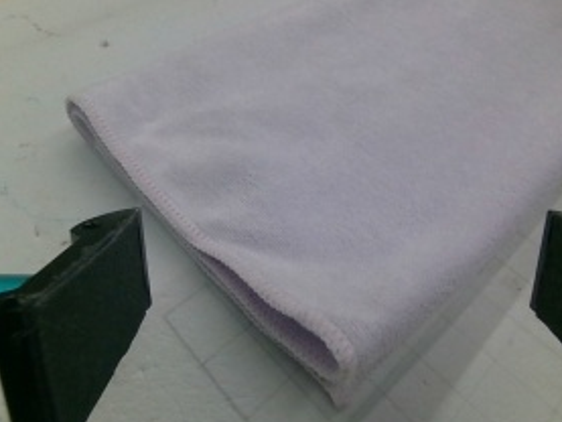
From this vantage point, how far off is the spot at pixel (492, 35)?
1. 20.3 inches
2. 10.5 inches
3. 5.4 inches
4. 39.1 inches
2
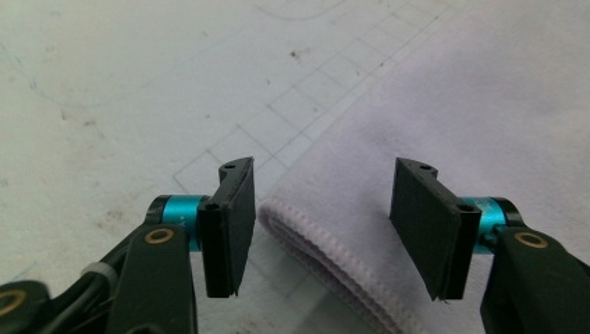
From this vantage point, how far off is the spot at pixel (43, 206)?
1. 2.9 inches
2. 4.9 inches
2
